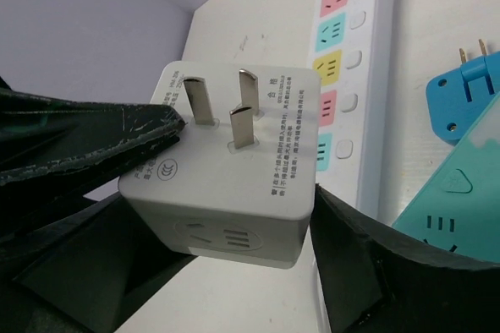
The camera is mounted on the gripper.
<question>After turning the picture upside down, would the blue plug seen at x=459, y=94 end up nearer the bottom edge than the power strip seen at x=350, y=40?
A) yes B) no</question>
<answer>B</answer>
<question>On a mirror-reversed display of this view, which side of the power strip seen at x=350, y=40 would the blue plug seen at x=459, y=94 show up on, left or right?
A) left B) right</question>
<answer>A</answer>
